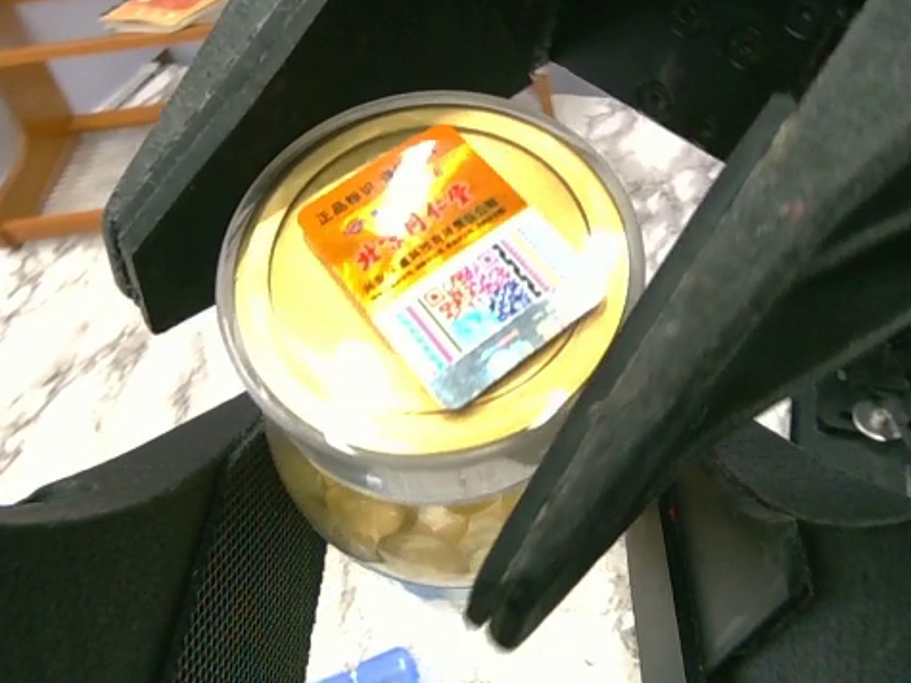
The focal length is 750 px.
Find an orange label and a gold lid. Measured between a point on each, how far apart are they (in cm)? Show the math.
Orange label: pixel (428, 198), depth: about 7.0 cm
Gold lid: pixel (313, 352), depth: about 6.6 cm
Offset in the image plane: about 1.7 cm
Depth offset = 7.0 - 6.6 = 0.4 cm
Distance = sqrt(offset in the image plane^2 + depth offset^2) = sqrt(1.7^2 + 0.4^2) = 1.7 cm
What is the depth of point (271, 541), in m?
0.09
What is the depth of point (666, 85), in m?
0.12
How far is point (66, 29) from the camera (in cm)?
64.0
